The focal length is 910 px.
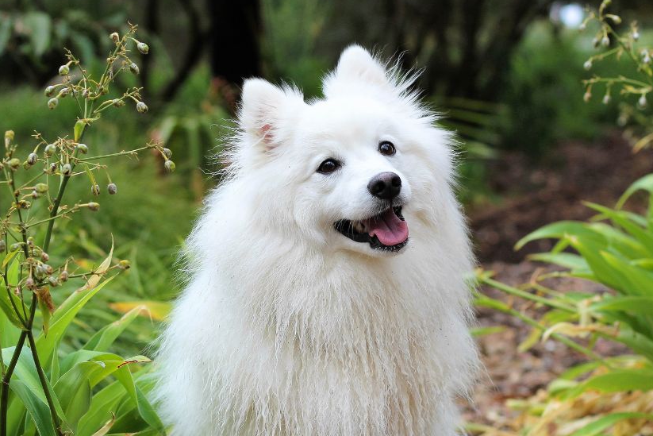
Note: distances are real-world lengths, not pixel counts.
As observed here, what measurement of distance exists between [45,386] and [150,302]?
159 centimetres

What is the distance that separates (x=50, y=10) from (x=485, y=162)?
469cm

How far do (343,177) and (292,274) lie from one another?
0.94 ft

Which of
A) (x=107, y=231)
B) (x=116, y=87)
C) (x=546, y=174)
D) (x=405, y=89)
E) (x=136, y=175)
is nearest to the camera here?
(x=405, y=89)

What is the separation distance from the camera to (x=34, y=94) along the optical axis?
10086 mm

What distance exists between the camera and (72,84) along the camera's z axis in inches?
77.2

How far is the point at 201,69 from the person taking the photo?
38.2 feet

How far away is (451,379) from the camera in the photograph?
255 centimetres

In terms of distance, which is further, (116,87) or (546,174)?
(546,174)

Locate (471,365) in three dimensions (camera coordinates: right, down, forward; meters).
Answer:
(0.43, 0.44, 2.67)

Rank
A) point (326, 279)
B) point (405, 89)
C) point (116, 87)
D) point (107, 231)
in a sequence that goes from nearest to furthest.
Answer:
point (326, 279) → point (405, 89) → point (107, 231) → point (116, 87)

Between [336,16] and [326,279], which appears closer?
[326,279]

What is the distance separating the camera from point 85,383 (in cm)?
236

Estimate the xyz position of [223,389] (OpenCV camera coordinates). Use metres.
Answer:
(-0.27, 0.46, 2.39)

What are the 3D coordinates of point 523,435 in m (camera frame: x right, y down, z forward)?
(0.88, 0.97, 4.02)

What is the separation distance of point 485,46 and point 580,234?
7387 millimetres

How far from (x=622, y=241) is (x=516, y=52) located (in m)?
8.12

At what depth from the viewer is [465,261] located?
260 cm

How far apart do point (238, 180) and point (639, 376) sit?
69.4 inches

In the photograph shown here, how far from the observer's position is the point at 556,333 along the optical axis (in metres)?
3.70

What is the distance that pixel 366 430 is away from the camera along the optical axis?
7.82 feet

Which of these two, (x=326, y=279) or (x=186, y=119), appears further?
(x=186, y=119)

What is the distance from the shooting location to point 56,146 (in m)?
1.97
